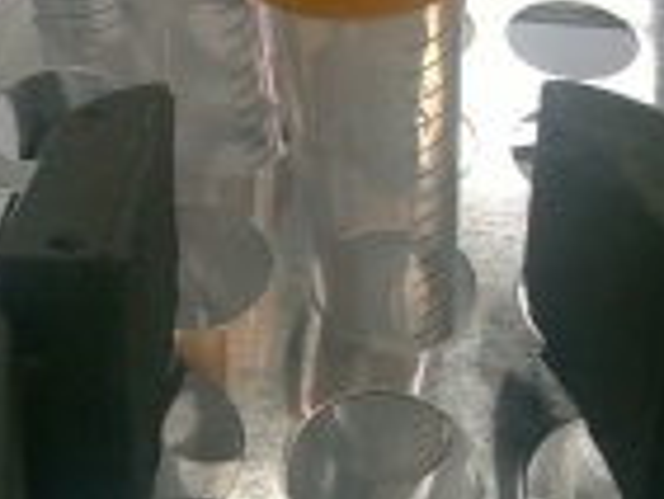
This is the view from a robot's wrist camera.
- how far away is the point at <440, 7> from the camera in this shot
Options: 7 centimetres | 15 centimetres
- 7 centimetres
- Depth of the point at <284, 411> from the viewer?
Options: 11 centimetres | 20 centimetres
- 11 centimetres
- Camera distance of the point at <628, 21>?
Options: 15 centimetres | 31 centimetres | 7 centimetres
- 15 centimetres
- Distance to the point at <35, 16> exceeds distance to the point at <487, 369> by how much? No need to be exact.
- 3 centimetres
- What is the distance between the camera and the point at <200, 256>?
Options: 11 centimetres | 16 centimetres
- 11 centimetres
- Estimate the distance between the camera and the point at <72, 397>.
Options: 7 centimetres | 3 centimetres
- 7 centimetres
